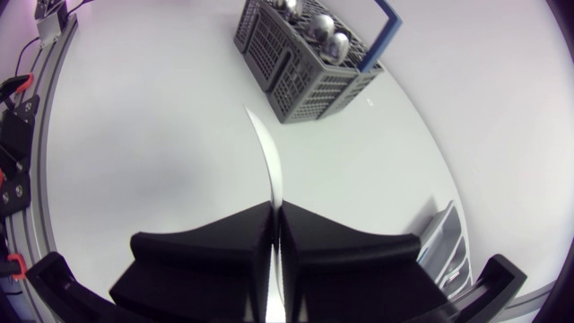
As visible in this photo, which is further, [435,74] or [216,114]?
[435,74]

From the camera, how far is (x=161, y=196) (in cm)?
19.3

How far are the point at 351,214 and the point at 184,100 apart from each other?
0.288 meters

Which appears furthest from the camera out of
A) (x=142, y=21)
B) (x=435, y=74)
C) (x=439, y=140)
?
(x=439, y=140)

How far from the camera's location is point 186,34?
1.035 feet

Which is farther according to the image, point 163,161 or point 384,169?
point 384,169

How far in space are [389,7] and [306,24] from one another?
11.7cm

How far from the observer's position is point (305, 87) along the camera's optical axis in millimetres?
236

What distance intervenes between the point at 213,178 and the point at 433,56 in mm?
692

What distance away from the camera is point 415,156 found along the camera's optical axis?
0.422 meters

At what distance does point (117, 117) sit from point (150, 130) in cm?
5.7

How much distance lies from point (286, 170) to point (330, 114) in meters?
0.141

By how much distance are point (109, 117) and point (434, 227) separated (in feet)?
1.823

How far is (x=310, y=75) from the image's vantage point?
0.224 metres

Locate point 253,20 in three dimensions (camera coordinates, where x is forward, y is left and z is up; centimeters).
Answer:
(27.3, 4.0, 20.7)

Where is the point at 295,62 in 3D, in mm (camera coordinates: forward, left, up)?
(235, -21, 110)

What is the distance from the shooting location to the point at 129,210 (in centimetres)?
17.0

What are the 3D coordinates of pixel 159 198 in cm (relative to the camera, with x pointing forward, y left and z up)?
(19.0, 13.0, -5.2)

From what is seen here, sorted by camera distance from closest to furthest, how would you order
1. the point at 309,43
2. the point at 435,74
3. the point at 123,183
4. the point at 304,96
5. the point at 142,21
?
1. the point at 123,183
2. the point at 309,43
3. the point at 304,96
4. the point at 142,21
5. the point at 435,74

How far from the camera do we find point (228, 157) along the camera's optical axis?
0.244 meters

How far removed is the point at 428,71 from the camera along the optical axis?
19.22 inches

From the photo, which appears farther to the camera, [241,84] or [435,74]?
[435,74]

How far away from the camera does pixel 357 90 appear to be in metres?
0.296
